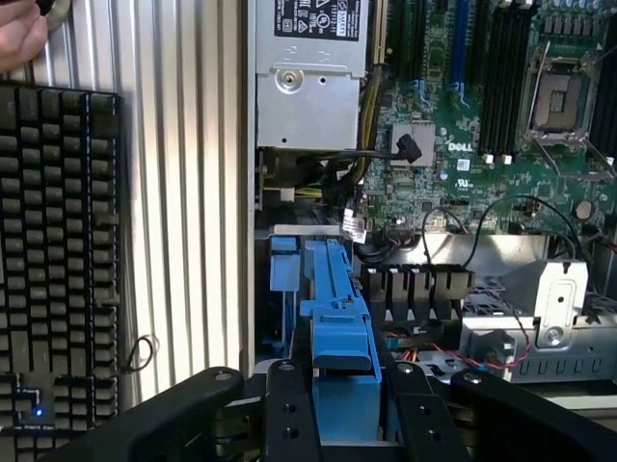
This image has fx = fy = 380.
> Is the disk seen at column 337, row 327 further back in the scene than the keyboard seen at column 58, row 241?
no
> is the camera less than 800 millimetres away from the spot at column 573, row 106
yes
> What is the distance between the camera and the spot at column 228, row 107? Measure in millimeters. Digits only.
390
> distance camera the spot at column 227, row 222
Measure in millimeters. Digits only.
415
